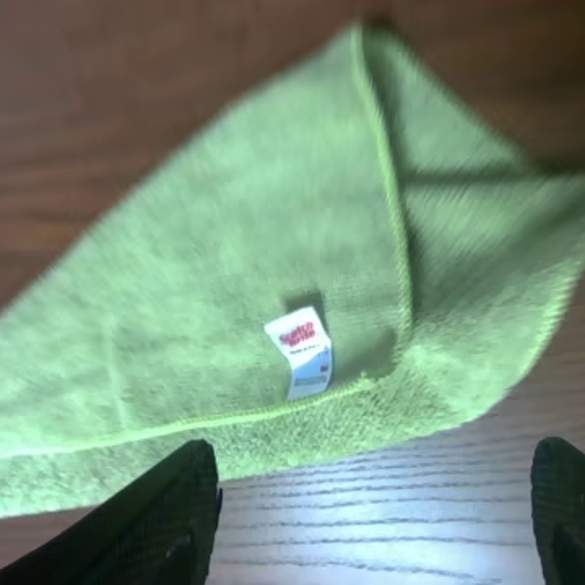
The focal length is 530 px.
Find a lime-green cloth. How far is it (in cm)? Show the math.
Location: (345, 197)
Endpoints: (132, 194), (372, 447)
Size in the image = √((372 - 132)² + (447 - 194)²) = 349 px
Physical size ≈ 15.7 cm
Distance from the camera = focal length · physical size / size in the image = 530 · 15.7 / 349 = 23.8 cm
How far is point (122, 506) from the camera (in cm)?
6.9
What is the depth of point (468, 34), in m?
0.202
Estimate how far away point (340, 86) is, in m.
0.214
